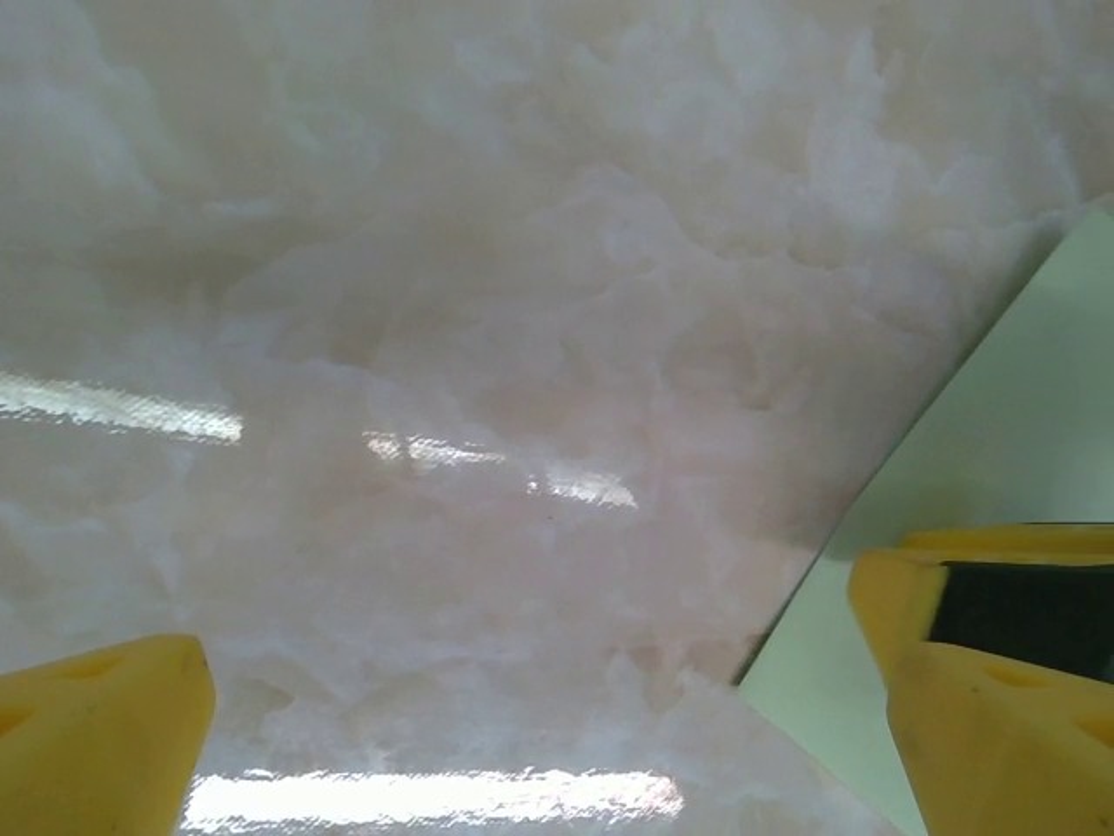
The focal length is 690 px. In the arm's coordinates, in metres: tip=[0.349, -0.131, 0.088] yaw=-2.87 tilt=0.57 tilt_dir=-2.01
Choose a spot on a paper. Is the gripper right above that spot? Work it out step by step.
Paper: at (1027, 401)
Going straight down, the gripper lands at: (427, 554)
Offset right in the picture: about 0.200 m
Offset up in the picture: about 0.037 m
Picture right, in the arm's axes = (cos(yaw), sin(yaw)) = (cos(-2.87), sin(-2.87)) = (-0.963, -0.268)
Picture up, in the arm's axes = (-sin(yaw), cos(yaw)) = (0.268, -0.963)
Move = offset right * picture right + offset up * picture up = 0.200 * (-0.963, -0.268) + 0.037 * (0.268, -0.963) = (-0.183, -0.089) m
Target = tip + move = (0.349, -0.131) + (-0.183, -0.089) = (0.166, -0.220) m
Distance to move = sqrt((-0.183)^2 + (-0.089)^2) = 0.203 m
Lined up (within 0.02 m)? 0.203 >= 0.02, so no
